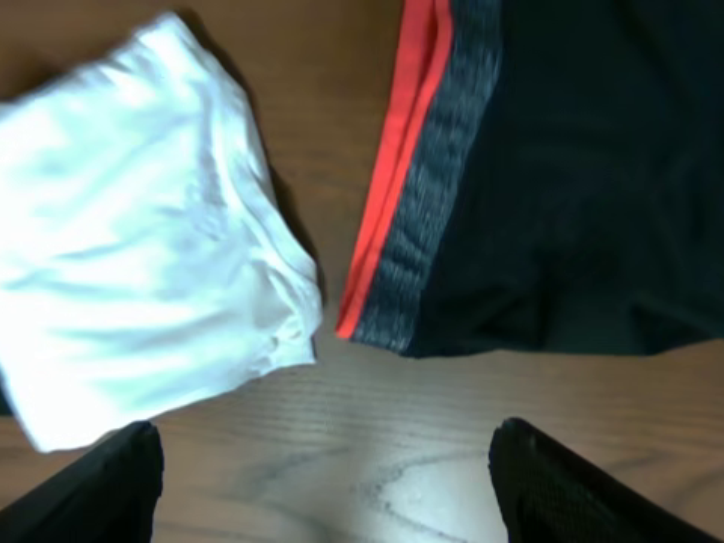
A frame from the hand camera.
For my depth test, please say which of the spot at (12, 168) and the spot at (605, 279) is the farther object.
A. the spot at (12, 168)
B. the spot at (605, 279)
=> B. the spot at (605, 279)
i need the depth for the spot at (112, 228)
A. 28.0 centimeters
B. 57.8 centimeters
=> A. 28.0 centimeters
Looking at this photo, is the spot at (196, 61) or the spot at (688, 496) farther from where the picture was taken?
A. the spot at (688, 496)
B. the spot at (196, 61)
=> A. the spot at (688, 496)
